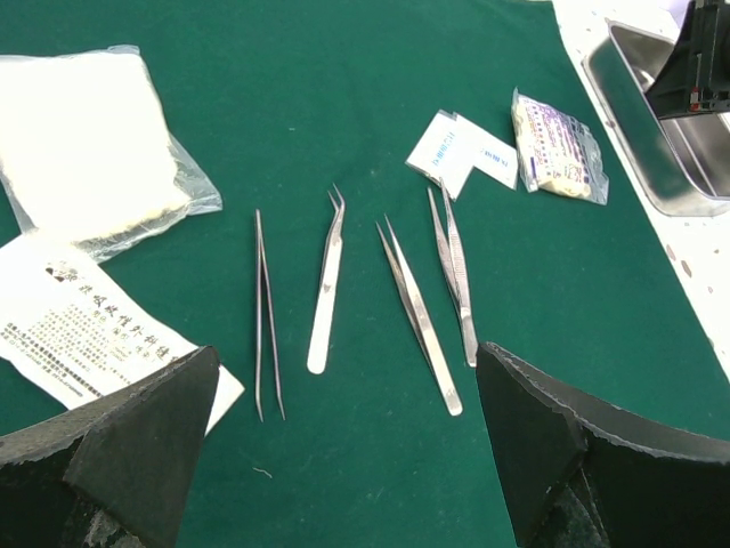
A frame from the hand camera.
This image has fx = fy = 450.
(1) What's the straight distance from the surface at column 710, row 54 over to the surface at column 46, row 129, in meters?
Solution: 0.507 m
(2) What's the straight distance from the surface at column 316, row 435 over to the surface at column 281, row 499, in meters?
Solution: 0.034 m
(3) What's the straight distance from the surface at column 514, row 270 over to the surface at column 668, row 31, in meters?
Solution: 0.641 m
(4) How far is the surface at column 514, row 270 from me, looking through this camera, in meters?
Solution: 0.339 m
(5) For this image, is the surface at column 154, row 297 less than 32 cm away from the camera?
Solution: yes
